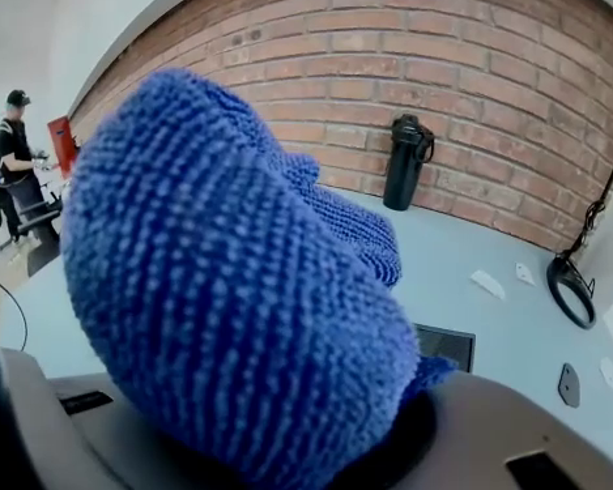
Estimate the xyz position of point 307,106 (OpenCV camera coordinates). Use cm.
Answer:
(0.5, -37.7, 46.9)

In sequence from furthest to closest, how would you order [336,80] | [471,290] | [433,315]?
[336,80], [471,290], [433,315]

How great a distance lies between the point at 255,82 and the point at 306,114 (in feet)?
0.656

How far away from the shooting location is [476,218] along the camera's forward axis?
17.06 inches

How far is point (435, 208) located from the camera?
1.552ft

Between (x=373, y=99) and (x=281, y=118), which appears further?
(x=281, y=118)

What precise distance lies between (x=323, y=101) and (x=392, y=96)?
0.576ft

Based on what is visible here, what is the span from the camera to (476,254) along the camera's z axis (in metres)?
0.335

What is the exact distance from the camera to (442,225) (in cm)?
41.9

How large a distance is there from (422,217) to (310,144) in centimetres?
36.5

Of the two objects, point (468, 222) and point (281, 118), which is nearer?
point (468, 222)

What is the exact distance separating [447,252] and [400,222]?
122 millimetres

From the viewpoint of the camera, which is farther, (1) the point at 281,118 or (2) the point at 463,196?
(1) the point at 281,118

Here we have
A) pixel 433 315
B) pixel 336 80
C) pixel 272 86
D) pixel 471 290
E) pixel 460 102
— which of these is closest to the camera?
pixel 433 315

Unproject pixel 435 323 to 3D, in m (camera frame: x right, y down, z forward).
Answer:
(0.169, 0.103, 0.223)

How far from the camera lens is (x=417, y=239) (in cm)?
36.9

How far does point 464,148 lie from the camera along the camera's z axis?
0.364 m

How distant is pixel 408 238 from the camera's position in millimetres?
372

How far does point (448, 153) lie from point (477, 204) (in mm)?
156

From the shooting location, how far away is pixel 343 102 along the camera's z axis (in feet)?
1.404

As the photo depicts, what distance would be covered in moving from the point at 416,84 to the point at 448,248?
371 millimetres

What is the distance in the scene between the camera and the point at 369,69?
0.358 m

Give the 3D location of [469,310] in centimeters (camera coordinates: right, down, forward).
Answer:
(23.8, 9.7, 23.5)
